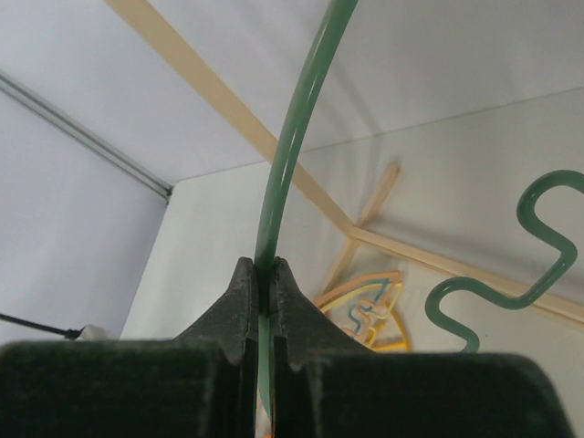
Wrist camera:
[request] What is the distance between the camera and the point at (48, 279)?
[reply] About 0.83 m
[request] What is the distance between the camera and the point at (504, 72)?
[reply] About 0.56 m
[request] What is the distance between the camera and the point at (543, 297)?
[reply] About 0.45 m
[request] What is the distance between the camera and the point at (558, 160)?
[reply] About 0.53 m
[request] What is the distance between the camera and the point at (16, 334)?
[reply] About 0.77 m
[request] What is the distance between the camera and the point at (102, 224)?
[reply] About 0.94 m
